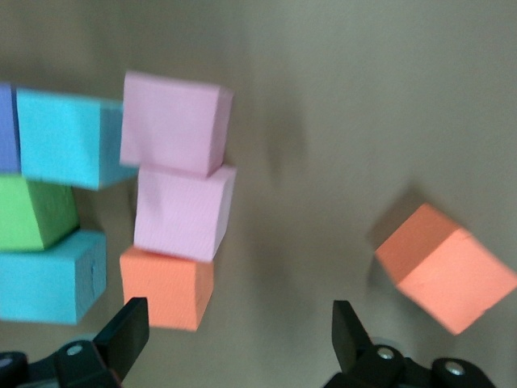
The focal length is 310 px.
### Tracing a straight line with your finger from the pink cube at (174, 123) toward the green block at (38, 212), do you move left or right? Answer in JSON.
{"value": "left"}

### Sweeping the green block at (38, 212) away from the orange block at (437, 264) means moving it which way in the image, left or right? Answer in JSON.
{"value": "left"}

### If a robot asked for the item further left, in the camera's view, chose wrongly, which did it take, the orange block at (437, 264) or the pink cube at (174, 123)? Answer in JSON.
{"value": "the orange block"}

### Ranked by vertical place in the image, with rank 1 nearest the top edge, which of the pink cube at (174, 123) or the green block at (38, 212) has the higher-numbered rank? Answer in JSON.
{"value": "the green block"}

